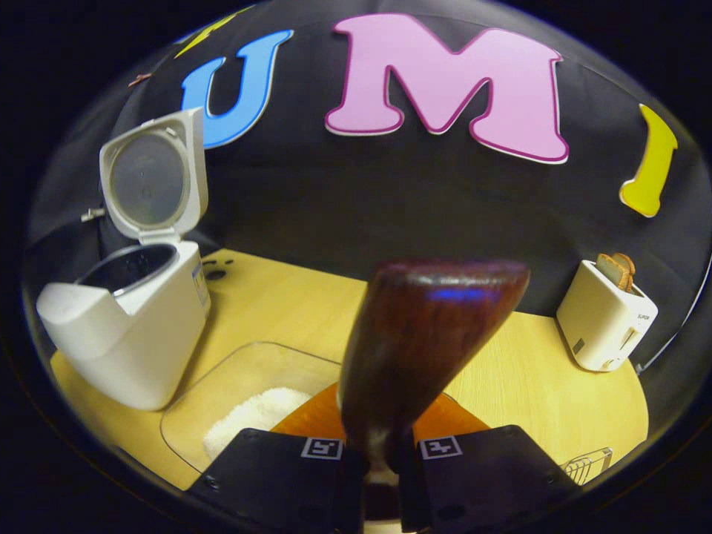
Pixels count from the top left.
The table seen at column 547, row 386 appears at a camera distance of 226 millimetres.
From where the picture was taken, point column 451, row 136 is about 272 millimetres away.
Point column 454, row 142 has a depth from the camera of 276 millimetres.
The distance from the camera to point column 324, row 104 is 286 millimetres.
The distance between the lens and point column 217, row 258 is 643 millimetres.
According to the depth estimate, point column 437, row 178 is 327 millimetres from the camera.
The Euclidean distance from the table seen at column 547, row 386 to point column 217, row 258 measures 857 millimetres.
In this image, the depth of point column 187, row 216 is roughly 314 millimetres.
